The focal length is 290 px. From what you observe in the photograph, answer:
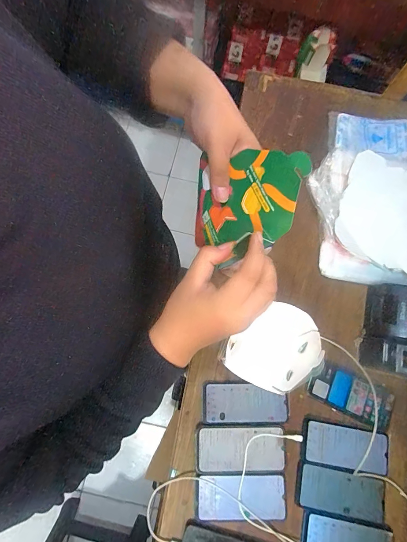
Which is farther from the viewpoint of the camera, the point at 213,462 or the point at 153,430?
the point at 153,430

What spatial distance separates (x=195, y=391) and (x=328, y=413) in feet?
0.843

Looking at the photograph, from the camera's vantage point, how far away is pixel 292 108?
733mm

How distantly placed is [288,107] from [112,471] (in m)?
1.461

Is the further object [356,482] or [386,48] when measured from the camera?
[386,48]

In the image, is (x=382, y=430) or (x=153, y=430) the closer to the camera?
(x=382, y=430)

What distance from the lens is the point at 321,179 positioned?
2.149 ft

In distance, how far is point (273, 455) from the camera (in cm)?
53.6

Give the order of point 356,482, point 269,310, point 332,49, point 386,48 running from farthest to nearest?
1. point 332,49
2. point 386,48
3. point 356,482
4. point 269,310

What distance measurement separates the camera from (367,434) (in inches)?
21.30

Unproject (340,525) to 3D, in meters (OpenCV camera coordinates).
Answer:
(0.238, 0.444, 0.506)

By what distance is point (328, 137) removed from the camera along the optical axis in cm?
69.9

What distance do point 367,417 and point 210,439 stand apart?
298 mm

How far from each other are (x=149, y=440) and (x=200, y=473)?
31.28 inches

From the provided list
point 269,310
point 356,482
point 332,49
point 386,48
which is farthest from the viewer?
point 332,49

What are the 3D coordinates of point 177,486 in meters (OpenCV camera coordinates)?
(-0.047, 0.385, 0.519)

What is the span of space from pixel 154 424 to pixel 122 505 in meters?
0.294

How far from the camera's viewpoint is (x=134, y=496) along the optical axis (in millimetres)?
1147

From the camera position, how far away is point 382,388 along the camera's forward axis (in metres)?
0.573

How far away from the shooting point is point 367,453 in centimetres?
53.2

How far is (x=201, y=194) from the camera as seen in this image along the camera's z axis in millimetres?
324

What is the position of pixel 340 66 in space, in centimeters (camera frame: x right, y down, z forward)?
(59.6, -88.9, 126.4)

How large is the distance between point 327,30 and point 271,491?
1.519m
